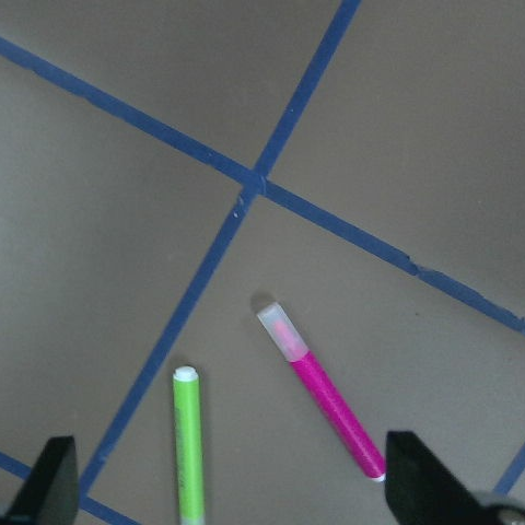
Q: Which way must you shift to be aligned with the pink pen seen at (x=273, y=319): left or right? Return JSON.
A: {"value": "right"}
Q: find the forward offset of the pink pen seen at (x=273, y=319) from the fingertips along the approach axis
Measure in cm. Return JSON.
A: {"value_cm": 15.6}
